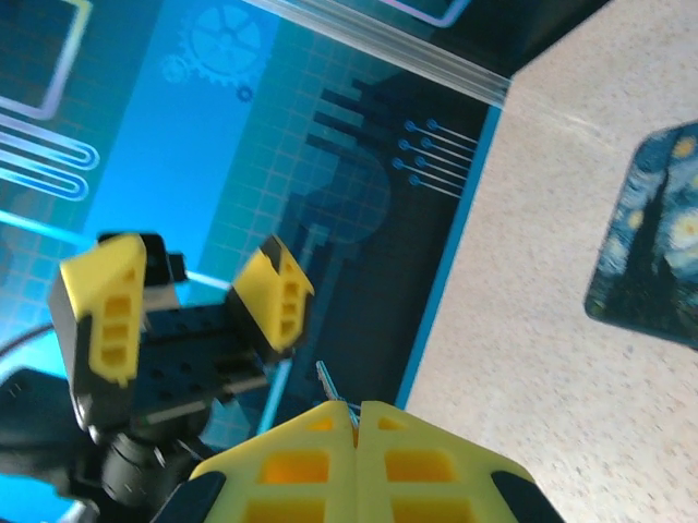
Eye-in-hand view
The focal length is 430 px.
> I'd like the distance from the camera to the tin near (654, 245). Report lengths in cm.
24.7
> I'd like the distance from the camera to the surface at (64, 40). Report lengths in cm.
68.4
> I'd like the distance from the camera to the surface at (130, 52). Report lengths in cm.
70.3
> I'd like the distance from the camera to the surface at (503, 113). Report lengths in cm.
72.4
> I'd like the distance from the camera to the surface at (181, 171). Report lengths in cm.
72.6
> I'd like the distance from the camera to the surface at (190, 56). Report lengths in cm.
72.3
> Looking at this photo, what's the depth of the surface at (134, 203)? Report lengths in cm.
71.3
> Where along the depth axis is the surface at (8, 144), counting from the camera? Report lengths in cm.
67.2
